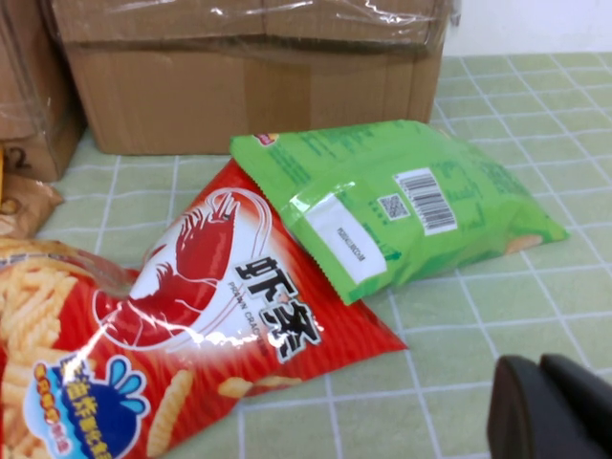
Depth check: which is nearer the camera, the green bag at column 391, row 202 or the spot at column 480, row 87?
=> green bag at column 391, row 202
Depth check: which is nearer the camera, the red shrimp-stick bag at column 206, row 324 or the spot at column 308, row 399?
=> red shrimp-stick bag at column 206, row 324
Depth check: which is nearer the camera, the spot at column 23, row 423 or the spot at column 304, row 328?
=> spot at column 23, row 423
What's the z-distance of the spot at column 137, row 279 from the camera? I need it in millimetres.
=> 273
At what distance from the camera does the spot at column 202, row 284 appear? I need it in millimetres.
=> 274
